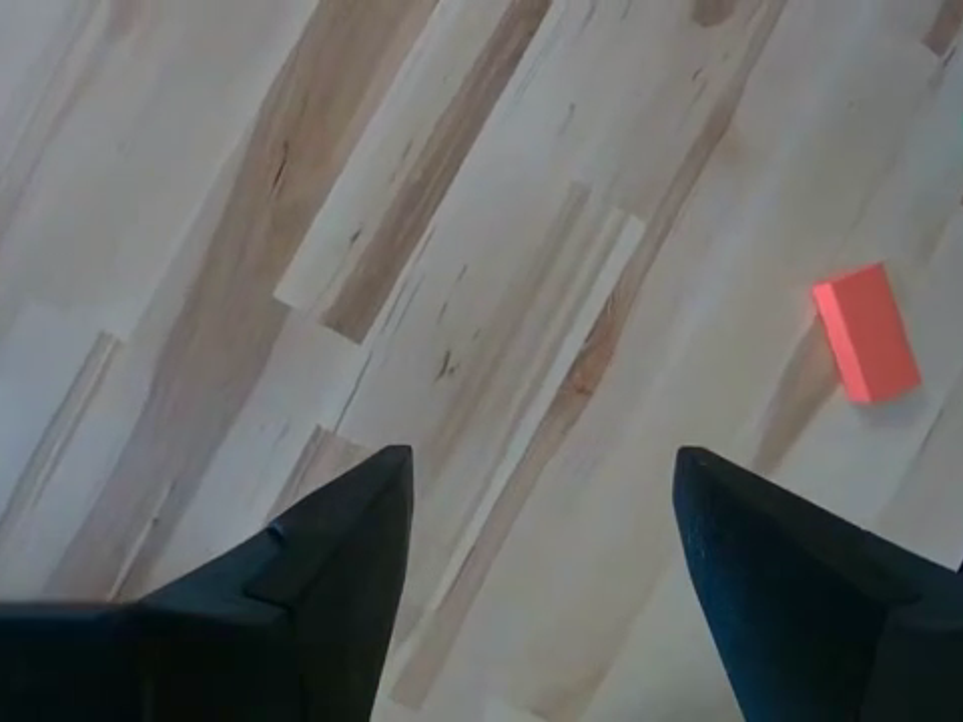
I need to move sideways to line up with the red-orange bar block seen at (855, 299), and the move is 6 inches right.
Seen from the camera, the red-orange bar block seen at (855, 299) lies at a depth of 12 inches.
